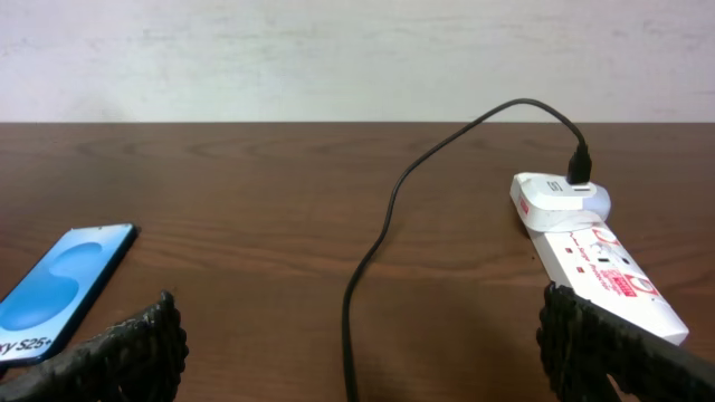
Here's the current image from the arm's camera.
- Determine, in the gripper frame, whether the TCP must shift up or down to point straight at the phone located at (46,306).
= down
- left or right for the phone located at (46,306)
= left
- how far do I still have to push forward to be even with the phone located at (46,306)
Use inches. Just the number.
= 6.2
